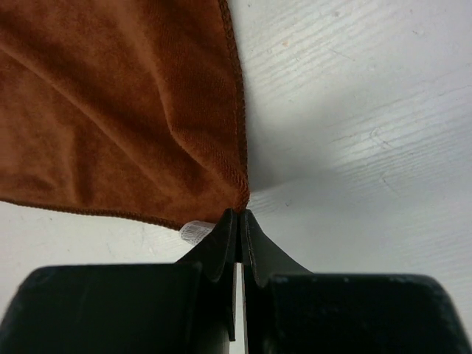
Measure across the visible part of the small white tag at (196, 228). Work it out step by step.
True span ≈ 1.8 cm
Opposite edges: (185, 240), (203, 222)
Span in pixels = √((203 - 185)² + (240 - 222)²) = 25 px
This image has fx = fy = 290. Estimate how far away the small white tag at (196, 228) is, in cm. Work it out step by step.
Depth = focal length · true span / span in pixels = 290 · 1.8 / 25 = 20.9 cm
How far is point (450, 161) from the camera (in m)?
0.149
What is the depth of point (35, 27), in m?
0.186
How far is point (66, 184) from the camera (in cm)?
22.8
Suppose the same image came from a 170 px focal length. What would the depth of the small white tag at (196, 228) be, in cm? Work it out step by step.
Depth = focal length · true span / span in pixels = 170 · 1.8 / 25 = 12.2 cm
